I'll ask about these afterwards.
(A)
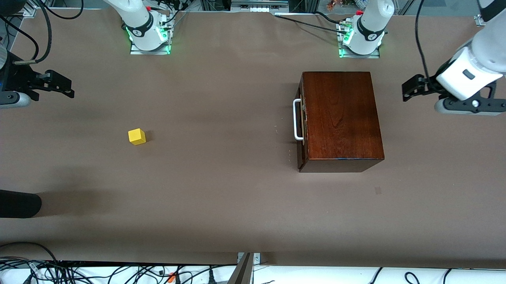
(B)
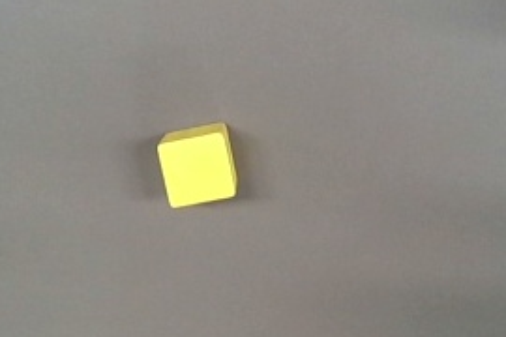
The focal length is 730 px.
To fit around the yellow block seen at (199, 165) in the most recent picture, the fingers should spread 0.05 metres.
